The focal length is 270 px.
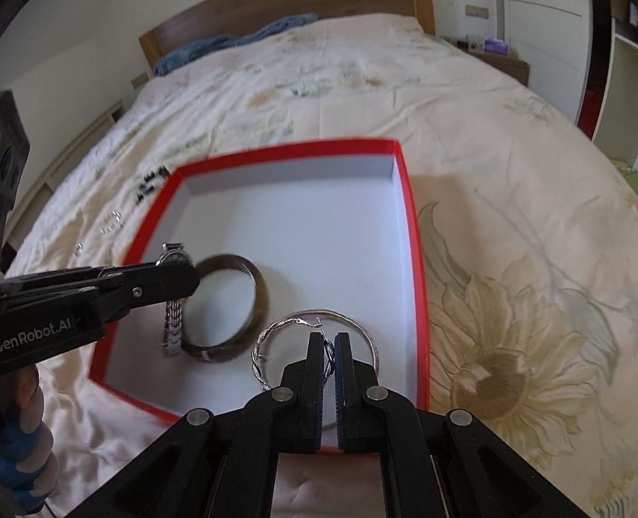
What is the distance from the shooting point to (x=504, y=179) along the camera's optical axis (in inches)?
7.12

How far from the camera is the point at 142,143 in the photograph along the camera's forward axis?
439 mm

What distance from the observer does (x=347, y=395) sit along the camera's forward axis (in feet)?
0.248

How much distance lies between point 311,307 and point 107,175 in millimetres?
492

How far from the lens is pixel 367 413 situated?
7.0 centimetres

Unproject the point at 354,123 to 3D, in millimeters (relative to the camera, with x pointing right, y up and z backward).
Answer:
(38, 152, -274)

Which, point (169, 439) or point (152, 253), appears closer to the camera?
point (169, 439)

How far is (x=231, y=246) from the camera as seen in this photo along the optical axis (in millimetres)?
207

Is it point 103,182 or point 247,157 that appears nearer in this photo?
point 247,157

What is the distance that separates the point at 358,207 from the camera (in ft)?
0.671

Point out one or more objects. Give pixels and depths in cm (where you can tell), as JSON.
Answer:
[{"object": "twisted silver hoop earring", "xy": [264, 357]}, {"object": "flowered bedspread", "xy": [518, 218], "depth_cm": 15.9}, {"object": "silver watch", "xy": [173, 315], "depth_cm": 14.0}, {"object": "dark bangle", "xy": [229, 305]}, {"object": "thin silver bangle", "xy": [361, 327]}]

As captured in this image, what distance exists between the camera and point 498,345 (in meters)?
0.121

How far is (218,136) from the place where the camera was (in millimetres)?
351

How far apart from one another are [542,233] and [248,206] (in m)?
0.238

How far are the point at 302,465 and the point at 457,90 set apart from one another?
1.517 feet

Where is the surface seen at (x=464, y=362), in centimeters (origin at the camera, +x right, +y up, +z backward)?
(7.9, -5.6, -12.4)

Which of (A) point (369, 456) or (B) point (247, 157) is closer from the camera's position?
(A) point (369, 456)

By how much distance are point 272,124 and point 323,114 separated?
69 mm
